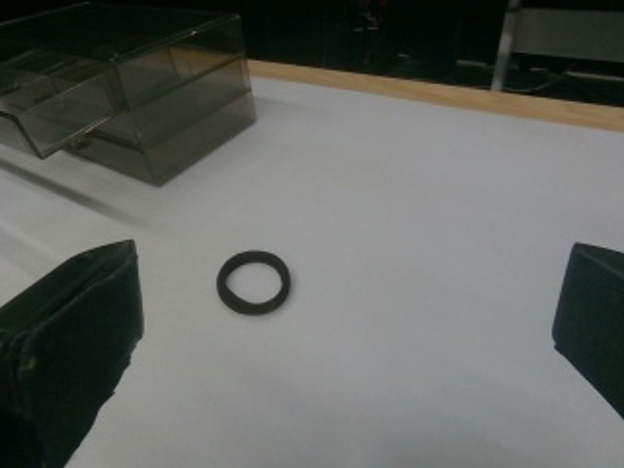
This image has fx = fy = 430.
Q: What's the distance to the spot at [116, 365] from the camera position (m)? Roughly is fine.
A: 0.08m
Q: Farther one, the spot at [199, 178] or the table located at [474, 213]?
A: the spot at [199, 178]
Q: Could you work out the distance between the spot at [116, 365] and the table located at [474, 213] (m)? Roughly is fine.
A: 0.27m
Q: Less than 0.1m from the camera: is that where the spot at [305, 375] is?
A: no
Q: Quick check: how far is the spot at [593, 270] from the spot at [305, 375] (m)? Roughly is fine.
A: 0.16m
